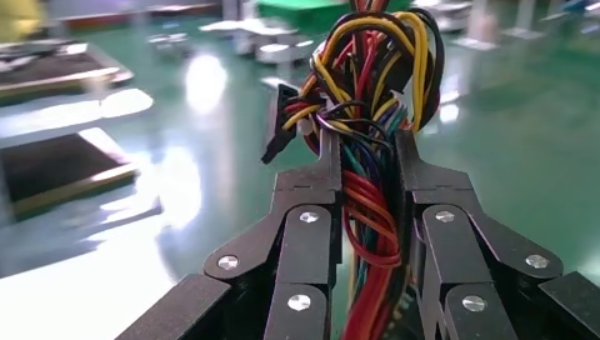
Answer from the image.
With the surface at 49,64 as zero, what's the depth of the surface at 256,170, in feet? Digits only. 3.0
